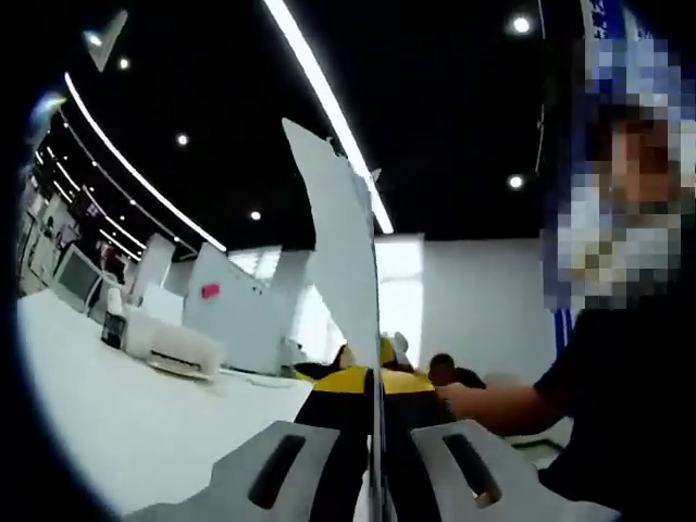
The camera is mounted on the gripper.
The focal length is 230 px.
Weighing point (263, 318) against point (277, 245) for camera distance, the nearer is point (263, 318).
Looking through the camera, point (460, 266) is about 2.7 m away.
The vector from point (276, 269) to point (508, 291) has a length of 3.4 m.
Taking depth into account, point (460, 266) and point (444, 262) are 0.2 m apart.
Going straight from point (277, 245) to point (276, 308) covers 2.6 m.
